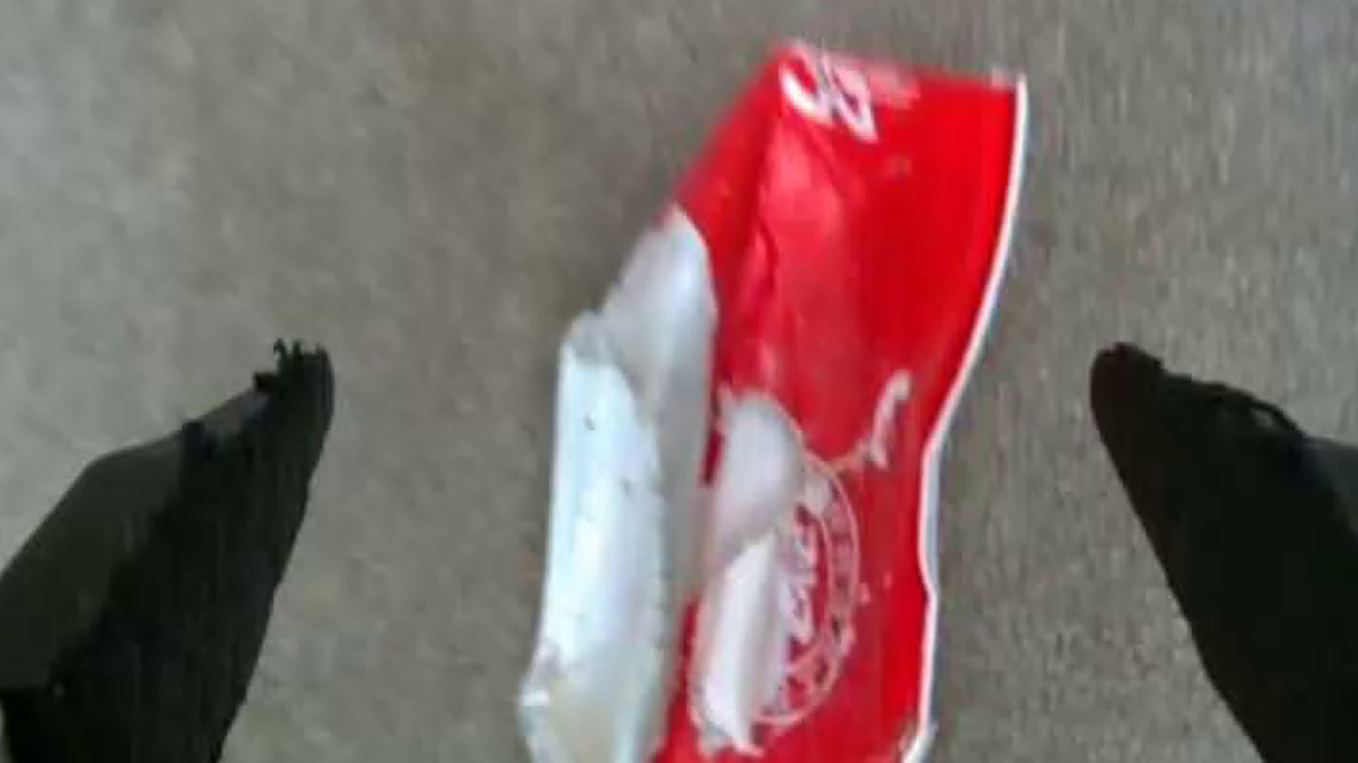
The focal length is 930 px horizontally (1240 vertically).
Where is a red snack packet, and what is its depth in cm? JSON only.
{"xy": [727, 693], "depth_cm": 17.2}
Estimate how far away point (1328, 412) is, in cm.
19.7
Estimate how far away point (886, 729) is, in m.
0.18
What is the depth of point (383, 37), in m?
0.21
